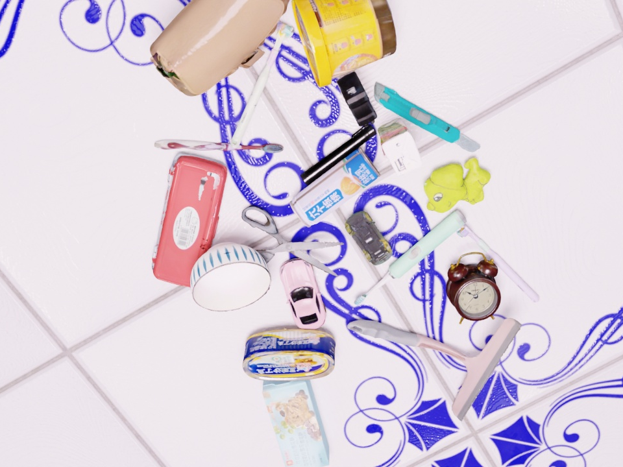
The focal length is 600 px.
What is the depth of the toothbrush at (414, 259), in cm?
94.5
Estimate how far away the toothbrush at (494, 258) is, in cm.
96.3
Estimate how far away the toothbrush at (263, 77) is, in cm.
84.8
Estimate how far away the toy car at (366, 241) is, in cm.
92.4
